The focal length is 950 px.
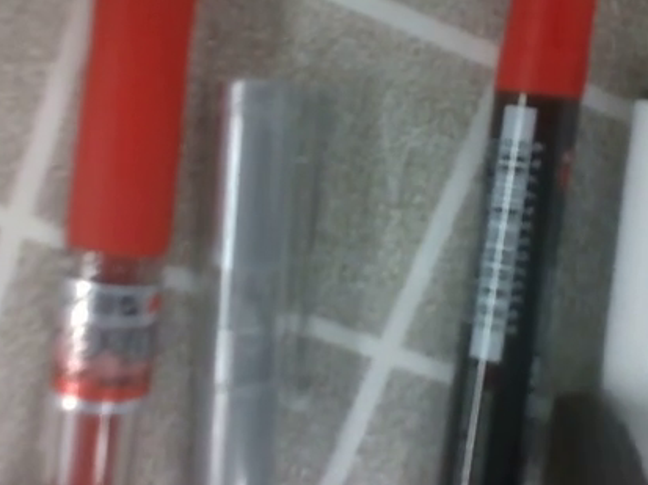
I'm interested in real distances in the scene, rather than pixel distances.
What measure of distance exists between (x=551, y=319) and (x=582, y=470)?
0.137 feet

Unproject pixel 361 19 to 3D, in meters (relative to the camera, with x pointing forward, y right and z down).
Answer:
(0.110, 0.004, -0.026)

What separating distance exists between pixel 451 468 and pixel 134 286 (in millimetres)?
43

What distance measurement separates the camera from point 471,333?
0.363 ft

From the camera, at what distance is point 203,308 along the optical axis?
11.3cm

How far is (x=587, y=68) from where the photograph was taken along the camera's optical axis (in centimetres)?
10.7

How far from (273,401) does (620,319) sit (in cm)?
4.2

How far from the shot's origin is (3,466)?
0.394 ft

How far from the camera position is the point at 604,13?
0.111 m

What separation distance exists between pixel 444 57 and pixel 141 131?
0.036 metres

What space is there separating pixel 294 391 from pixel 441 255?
0.025 meters

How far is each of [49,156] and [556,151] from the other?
5.8cm

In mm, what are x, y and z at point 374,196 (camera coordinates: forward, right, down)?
(115, 6, -6)

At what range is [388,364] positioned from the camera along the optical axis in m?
0.119

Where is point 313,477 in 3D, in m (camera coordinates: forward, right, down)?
(0.122, -0.001, 0.031)

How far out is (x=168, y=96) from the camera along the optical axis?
0.341 feet

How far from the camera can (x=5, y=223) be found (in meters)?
0.114

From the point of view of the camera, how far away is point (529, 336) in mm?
108
